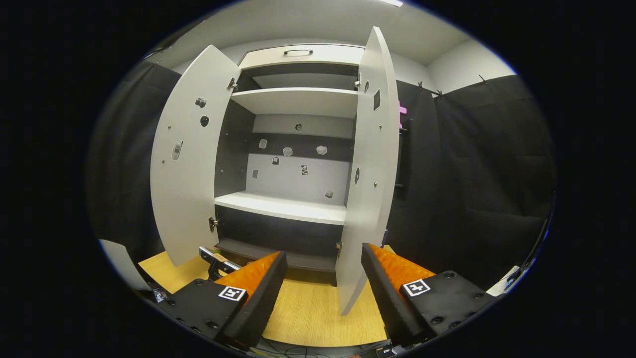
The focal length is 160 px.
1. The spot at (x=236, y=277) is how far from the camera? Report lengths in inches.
Somewhere near 3 in.
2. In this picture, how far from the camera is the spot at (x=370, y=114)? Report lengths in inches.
Depth: 12 in.
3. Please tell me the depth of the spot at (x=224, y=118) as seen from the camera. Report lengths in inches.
The spot at (x=224, y=118) sits about 18 in away.
